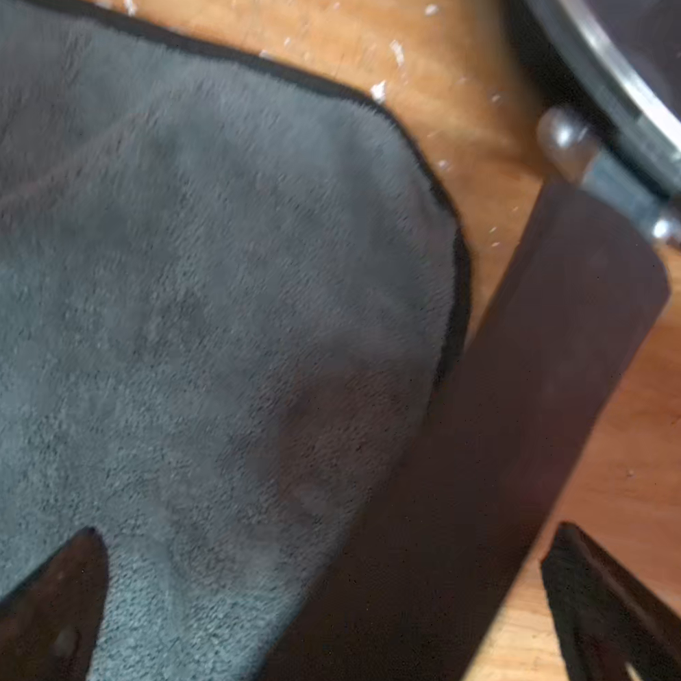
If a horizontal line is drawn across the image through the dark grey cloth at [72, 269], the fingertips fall below it.
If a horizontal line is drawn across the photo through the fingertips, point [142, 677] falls below it.
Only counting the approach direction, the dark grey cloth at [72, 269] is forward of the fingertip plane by 8.9 centimetres.
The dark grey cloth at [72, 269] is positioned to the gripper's left.
